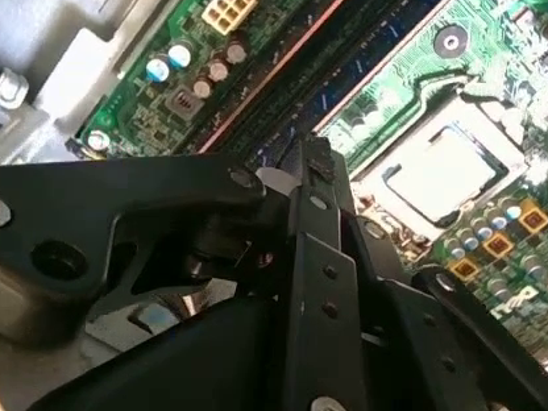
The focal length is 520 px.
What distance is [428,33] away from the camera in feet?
0.588

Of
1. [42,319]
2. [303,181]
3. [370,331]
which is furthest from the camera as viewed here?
[303,181]

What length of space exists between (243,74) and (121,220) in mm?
110

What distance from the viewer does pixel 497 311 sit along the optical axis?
25.1 centimetres

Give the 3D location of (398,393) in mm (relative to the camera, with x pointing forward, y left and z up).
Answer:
(80, -19, -29)

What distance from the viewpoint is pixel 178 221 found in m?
0.099

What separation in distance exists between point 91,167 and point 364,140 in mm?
132

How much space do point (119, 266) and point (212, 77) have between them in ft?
0.336

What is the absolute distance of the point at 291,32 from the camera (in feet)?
0.554

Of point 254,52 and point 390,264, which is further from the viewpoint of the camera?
point 254,52

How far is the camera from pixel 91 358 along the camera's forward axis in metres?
0.072

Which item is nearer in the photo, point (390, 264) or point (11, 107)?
point (390, 264)

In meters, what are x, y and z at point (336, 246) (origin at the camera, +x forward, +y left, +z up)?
(0.103, -0.012, -0.008)

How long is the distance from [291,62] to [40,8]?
0.328 feet

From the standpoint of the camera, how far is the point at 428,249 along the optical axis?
0.749 ft

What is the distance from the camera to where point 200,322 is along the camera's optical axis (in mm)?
78

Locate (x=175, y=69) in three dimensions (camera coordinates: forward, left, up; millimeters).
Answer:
(190, 36, 50)

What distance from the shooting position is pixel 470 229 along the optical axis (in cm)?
22.0

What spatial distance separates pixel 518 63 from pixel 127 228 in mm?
158

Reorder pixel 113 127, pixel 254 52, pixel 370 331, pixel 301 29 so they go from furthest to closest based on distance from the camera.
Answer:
pixel 113 127, pixel 254 52, pixel 301 29, pixel 370 331

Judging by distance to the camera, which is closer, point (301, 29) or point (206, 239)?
point (206, 239)

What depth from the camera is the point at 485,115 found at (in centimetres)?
19.1

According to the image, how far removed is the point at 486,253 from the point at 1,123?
211 mm
